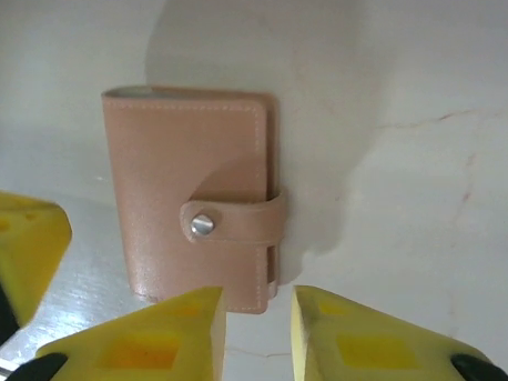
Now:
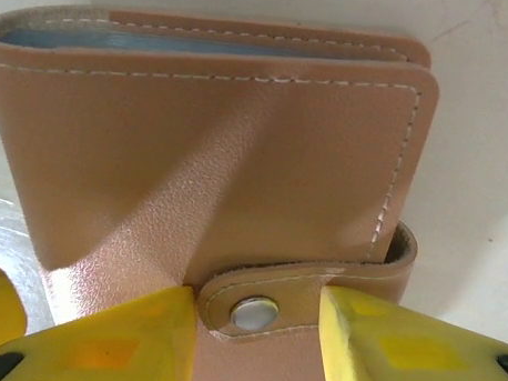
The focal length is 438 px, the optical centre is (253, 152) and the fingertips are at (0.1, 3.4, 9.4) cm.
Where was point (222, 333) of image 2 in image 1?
[187, 236]
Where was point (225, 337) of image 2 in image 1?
[189, 239]
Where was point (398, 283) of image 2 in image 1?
[279, 214]
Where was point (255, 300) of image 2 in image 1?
[202, 213]
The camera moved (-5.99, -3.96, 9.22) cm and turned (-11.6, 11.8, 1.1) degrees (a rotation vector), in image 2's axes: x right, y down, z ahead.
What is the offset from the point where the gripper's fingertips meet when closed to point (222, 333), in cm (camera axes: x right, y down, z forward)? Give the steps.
Match in image 1: (187, 236)
Lens distortion: small
Corrected for the turn = (187, 236) rotated by (11.6, -11.8, -1.1) degrees = (93, 150)
Parallax in y = 150 - 333 = -183 px
Pixels from centre = 150 - 152 = -2 px
Depth = (focal length × move down - pixels from centre × move ahead) / parallax = (438 × (-3.96) - (-2) × 9.22) / (-183) = (-1734.48 - (-18.44)) / (-183) = -1716.04 / (-183) = 9.4 cm
Right of the camera = (x - centre x) × depth / focal length = (222 - 253) × 9.4 / 438 = -0.7 cm
Down from the camera = (y - centre y) × depth / focal length = (333 - 152) × 9.4 / 438 = 3.9 cm
From the fingertips = (right, down, depth) - fingertips = (-0.7, 3.9, 9.4) - (0.1, 3.4, 9.4) = (-0.8, 0.5, 0.0) cm
Between the fingers? yes
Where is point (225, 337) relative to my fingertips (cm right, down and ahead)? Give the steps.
Match in image 1: (189, 239)
Lens distortion: small
Corrected for the turn = (189, 239) rotated by (11.6, -11.8, -1.1) degrees = (96, 153)
Parallax in y = 153 - 337 = -184 px
Pixels from centre = 153 - 152 = 1 px
Depth = (focal length × move down - pixels from centre × move ahead) / parallax = (438 × (-3.96) - 1 × 9.22) / (-184) = (-1734.48 - 9.22) / (-184) = -1743.7 / (-184) = 9.5 cm
Right of the camera = (x - centre x) × depth / focal length = (225 - 253) × 9.5 / 438 = -0.6 cm
Down from the camera = (y - centre y) × depth / focal length = (337 - 152) × 9.5 / 438 = 4.0 cm
From the fingertips = (right, down, depth) - fingertips = (-0.6, 4.0, 9.5) - (0.1, 3.4, 9.4) = (-0.7, 0.6, 0.1) cm
Between the fingers? yes
